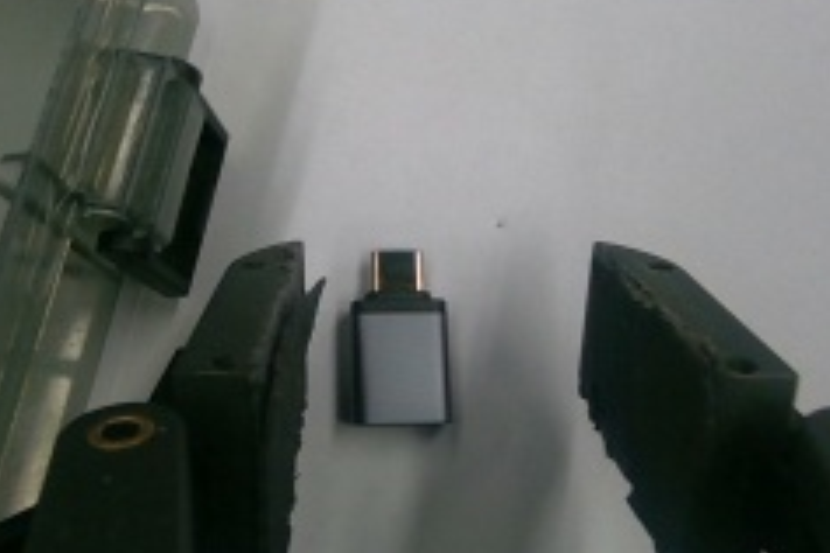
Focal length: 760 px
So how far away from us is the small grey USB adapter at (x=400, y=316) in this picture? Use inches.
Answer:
Looks like 4.5 inches.
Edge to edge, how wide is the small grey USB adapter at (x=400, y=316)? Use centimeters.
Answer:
Roughly 1.4 centimeters.
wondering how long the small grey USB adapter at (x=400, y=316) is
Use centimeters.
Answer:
around 2.6 centimeters
